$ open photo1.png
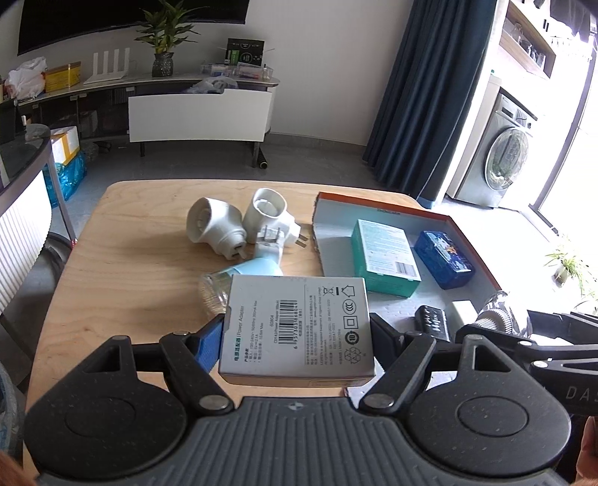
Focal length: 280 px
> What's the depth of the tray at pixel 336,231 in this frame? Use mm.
About 367 mm
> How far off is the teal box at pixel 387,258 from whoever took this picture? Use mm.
About 298 mm
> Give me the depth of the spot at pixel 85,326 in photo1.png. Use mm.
About 193 mm
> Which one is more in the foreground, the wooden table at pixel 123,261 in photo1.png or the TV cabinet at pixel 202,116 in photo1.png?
The wooden table
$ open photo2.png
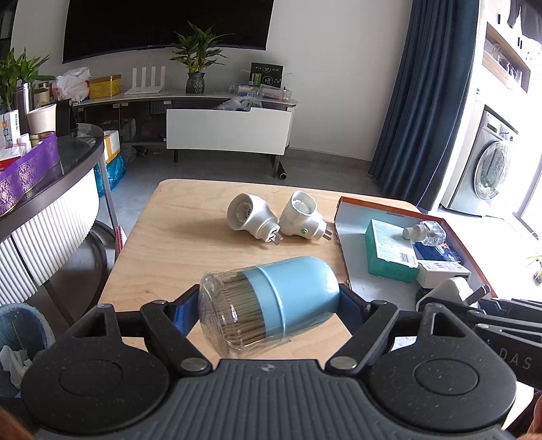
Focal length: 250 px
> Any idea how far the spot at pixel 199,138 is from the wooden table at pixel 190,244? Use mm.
About 909 mm
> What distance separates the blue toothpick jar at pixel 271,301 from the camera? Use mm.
About 105 mm
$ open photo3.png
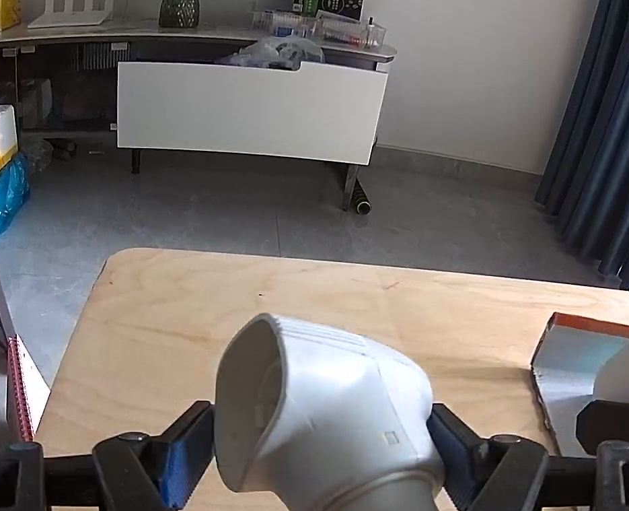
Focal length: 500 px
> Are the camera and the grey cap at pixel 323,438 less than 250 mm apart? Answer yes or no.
Yes
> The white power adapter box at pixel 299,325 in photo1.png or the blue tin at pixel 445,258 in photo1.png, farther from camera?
The blue tin
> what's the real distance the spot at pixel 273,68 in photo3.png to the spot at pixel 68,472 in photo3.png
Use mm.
About 1007 mm
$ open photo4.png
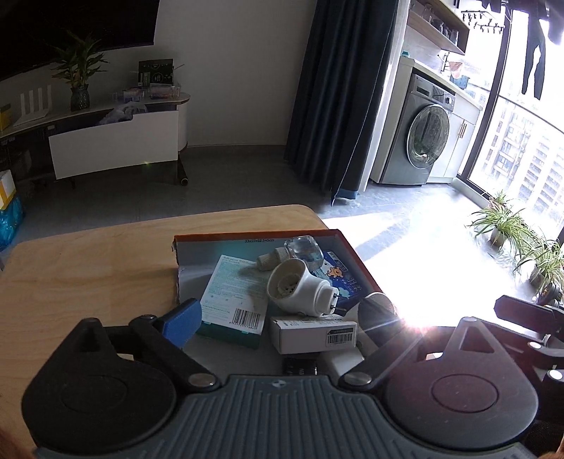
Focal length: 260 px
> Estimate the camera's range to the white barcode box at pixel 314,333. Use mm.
About 204 mm
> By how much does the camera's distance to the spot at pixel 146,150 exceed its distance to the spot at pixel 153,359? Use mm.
About 858 mm
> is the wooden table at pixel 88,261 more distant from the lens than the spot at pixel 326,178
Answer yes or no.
No
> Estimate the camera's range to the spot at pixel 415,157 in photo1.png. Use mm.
About 1186 mm
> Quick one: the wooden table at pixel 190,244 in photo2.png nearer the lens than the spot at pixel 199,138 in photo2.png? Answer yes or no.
Yes
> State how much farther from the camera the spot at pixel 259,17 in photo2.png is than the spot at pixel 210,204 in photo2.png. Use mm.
About 621 mm
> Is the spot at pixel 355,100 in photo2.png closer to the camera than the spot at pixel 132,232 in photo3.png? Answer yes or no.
No
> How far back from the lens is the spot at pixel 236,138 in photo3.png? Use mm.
About 1072 mm
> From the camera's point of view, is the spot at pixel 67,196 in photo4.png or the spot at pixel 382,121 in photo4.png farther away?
The spot at pixel 382,121 in photo4.png
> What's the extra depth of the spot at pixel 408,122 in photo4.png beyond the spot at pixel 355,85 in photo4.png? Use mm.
About 363 mm
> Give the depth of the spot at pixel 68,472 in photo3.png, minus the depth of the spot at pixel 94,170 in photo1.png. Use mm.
-940 mm
